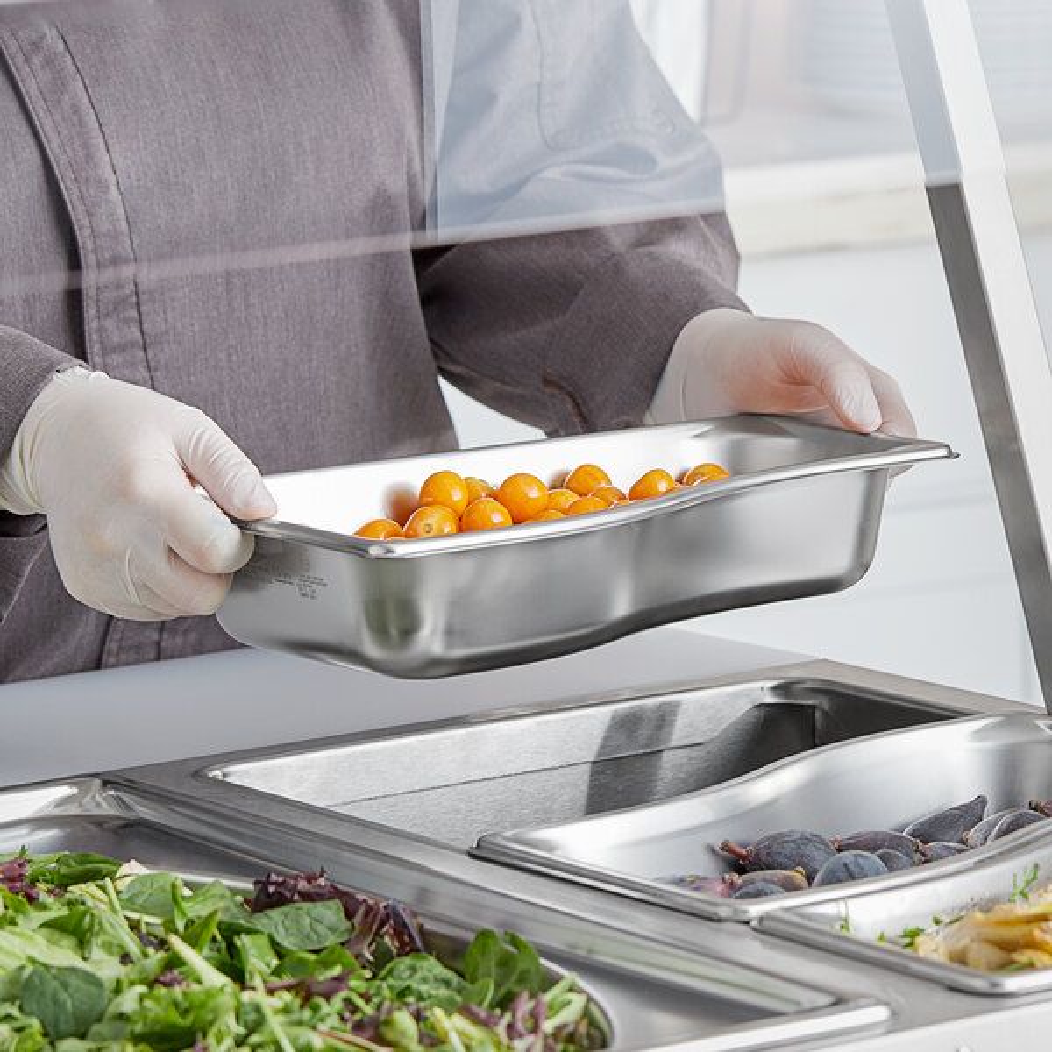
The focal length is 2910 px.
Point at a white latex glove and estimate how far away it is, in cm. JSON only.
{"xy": [774, 374], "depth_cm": 149.1}
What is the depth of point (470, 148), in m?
1.240
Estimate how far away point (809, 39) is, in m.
1.197
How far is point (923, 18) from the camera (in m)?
1.245
